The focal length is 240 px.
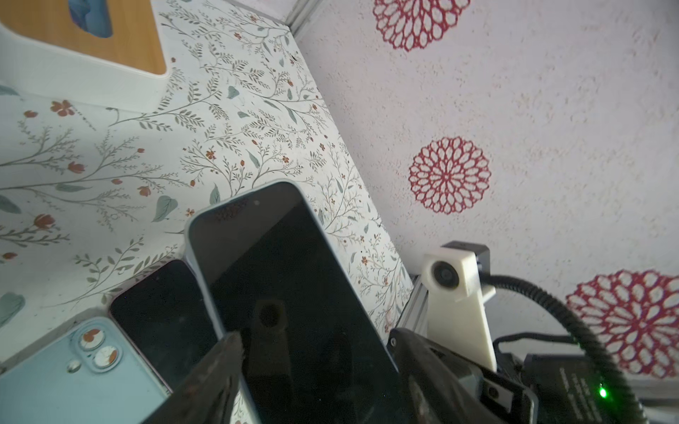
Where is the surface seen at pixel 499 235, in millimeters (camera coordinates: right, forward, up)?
(405, 533, -53)

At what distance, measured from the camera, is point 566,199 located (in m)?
0.454

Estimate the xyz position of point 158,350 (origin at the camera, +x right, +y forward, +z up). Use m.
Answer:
(-0.146, 0.217, -0.120)

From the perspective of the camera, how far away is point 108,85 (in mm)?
238

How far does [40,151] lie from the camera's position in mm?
213

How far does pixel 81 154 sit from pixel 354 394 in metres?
0.308

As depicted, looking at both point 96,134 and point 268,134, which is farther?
point 268,134

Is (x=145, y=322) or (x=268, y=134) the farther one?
(x=268, y=134)

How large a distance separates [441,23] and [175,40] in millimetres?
502

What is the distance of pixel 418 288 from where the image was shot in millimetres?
617

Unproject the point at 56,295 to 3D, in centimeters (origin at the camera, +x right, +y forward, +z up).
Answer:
(-21.1, 19.1, -6.4)

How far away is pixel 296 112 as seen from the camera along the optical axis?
20.06 inches

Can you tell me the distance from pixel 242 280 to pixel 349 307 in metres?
0.060

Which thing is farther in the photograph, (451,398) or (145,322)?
(145,322)

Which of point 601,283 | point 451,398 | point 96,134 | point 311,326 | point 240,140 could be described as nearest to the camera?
point 451,398

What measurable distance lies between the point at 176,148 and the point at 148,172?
0.047 meters

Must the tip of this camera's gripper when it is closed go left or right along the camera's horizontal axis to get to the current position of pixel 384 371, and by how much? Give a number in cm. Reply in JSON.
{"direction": "right", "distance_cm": 3.6}

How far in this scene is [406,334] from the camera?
8.9 cm

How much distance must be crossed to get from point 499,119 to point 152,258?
623mm

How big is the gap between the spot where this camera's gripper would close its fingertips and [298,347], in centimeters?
2.8

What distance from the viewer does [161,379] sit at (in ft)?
0.698

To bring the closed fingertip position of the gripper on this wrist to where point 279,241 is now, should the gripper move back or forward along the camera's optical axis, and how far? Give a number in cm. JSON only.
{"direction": "forward", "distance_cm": 4.0}

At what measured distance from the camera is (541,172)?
46.3cm

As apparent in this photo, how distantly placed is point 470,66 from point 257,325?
598mm

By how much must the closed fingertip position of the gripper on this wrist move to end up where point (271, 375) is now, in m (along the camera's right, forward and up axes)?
(-0.021, 0.015, -0.020)

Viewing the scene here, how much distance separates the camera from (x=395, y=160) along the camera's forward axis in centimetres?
62.3

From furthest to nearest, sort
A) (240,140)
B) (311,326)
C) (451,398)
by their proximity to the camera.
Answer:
(240,140) → (311,326) → (451,398)
